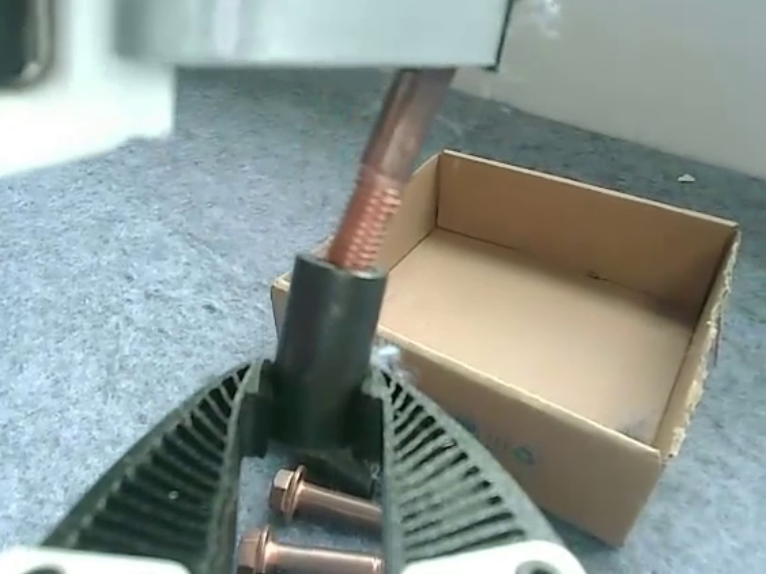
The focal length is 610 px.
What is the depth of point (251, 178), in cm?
43.4
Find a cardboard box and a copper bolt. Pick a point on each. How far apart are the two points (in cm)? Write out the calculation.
Cardboard box: at (554, 304), depth ≈ 31.3 cm
Copper bolt: at (294, 494), depth ≈ 21.8 cm
Difference across the image ≈ 13.7 cm
Depth difference = 31.3 - 21.8 = 9.5 cm
Distance = √(difference across the image² + depth difference²) = √(13.7² + 9.5²) = 16.7 cm
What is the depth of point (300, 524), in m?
0.22
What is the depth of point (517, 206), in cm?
33.6
